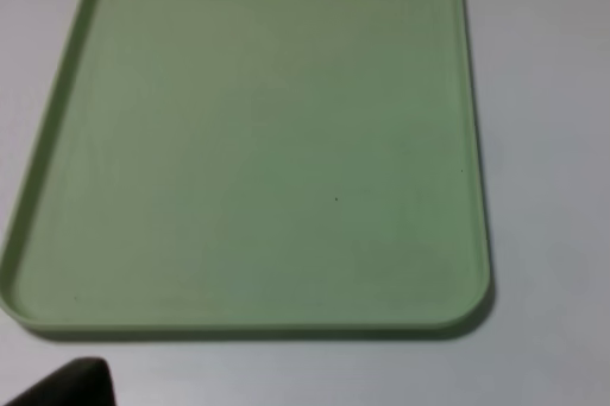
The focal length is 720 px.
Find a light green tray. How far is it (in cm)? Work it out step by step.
Pixel: (255, 162)
Edges: (41, 134), (475, 134)
Apparent size = 475 - 41 = 434 px
Actual size ~ 25.3 cm
Depth = focal length * actual size / apparent size = 720 * 25.3 / 434 = 42.0 cm
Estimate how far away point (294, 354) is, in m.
0.36
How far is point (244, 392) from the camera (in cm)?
34.6
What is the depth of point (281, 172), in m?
0.42
